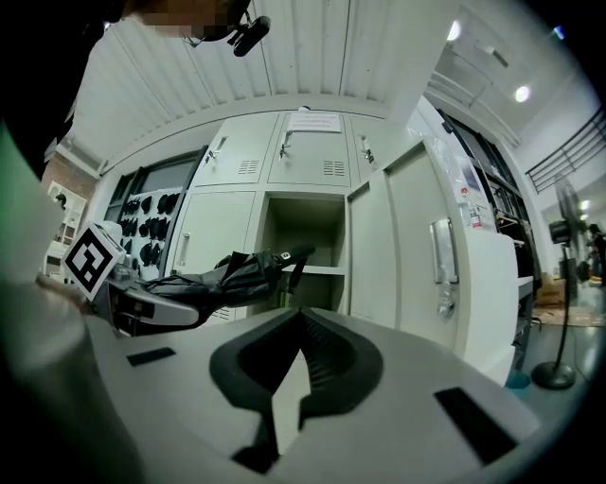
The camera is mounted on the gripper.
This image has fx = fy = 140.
Question: distance camera the spot at (x=436, y=238)
Use cm. Tell me briefly.
Answer: About 16.2 centimeters.

Question: How far off is the spot at (x=185, y=271) from the spot at (x=198, y=148)? Use cm. Answer in a sentence.
Answer: I'd say 205.2 centimeters.

Question: Camera distance of the spot at (x=336, y=240)? Use cm. Answer in a sentence.
Answer: It's about 62.1 centimeters away.

Question: What distance separates the spot at (x=198, y=148) from the camera? Use cm. Tell me briefly.
Answer: About 149.1 centimeters from the camera.

Question: Tell me the distance from the viewpoint to the spot at (x=262, y=131). Use cm. Answer in a sentence.
Answer: I'd say 49.8 centimeters.

Question: Give me the range from the camera to the spot at (x=371, y=305). Use cm. Tell me briefly.
Answer: Depth: 26.1 centimeters.

Question: What's the range from the camera to the spot at (x=201, y=145)? Use cm. Tell me briefly.
Answer: Looks like 145.0 centimeters.

Question: Is the spot at (x=185, y=271) in excess of 60 centimeters from the lens?
Answer: No.

